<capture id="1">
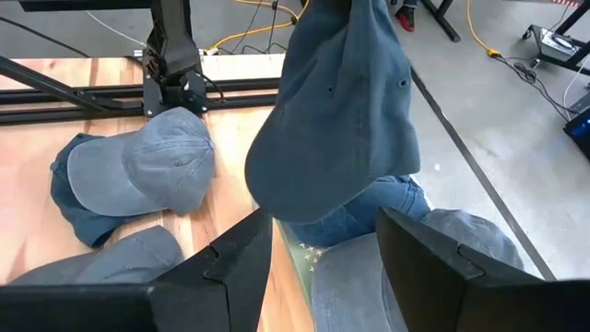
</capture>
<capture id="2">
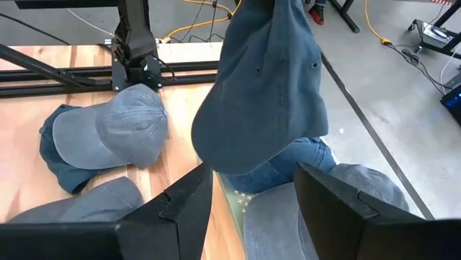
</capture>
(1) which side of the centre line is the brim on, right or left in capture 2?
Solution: Left
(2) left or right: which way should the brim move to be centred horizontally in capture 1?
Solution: Right
